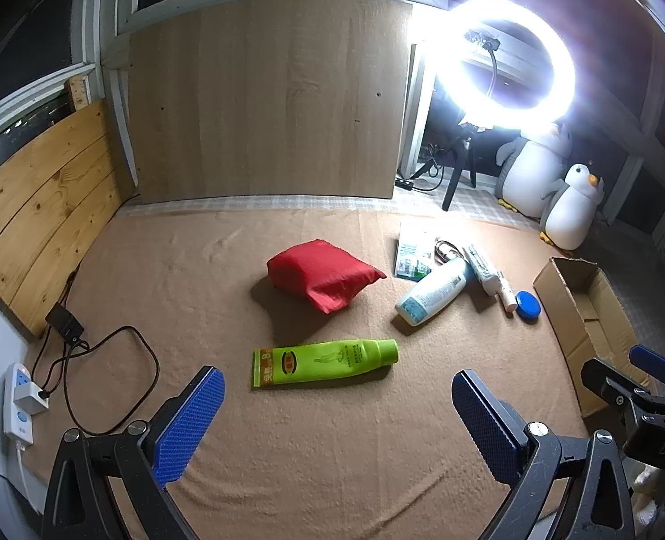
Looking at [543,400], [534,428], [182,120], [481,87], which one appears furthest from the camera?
[182,120]

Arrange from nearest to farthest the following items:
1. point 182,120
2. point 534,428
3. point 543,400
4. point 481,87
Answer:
point 534,428
point 543,400
point 481,87
point 182,120

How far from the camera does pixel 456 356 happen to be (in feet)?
0.99

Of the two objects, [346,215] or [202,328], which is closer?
[202,328]

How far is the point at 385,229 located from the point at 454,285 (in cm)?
16.5

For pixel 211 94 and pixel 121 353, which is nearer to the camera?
pixel 121 353

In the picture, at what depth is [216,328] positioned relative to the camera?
12.47 inches

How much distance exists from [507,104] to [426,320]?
0.44 meters

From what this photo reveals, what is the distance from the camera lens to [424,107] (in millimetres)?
502

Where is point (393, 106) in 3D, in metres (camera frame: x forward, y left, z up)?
(0.436, -0.110, 0.305)

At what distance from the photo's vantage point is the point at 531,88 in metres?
0.34

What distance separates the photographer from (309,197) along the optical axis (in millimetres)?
533

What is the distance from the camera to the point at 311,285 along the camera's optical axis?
0.31m

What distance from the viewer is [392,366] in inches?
11.55

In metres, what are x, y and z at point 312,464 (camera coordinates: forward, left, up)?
(0.214, 0.020, -0.184)

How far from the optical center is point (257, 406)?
9.96 inches

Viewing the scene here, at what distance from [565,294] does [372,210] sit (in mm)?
377

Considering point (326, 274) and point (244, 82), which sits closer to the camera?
point (326, 274)

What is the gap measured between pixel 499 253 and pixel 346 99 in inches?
15.64

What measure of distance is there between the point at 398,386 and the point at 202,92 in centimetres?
58.1

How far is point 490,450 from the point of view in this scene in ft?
0.21

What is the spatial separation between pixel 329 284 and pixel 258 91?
0.38 meters

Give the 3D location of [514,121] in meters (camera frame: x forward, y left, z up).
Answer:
(0.392, -0.349, 0.298)
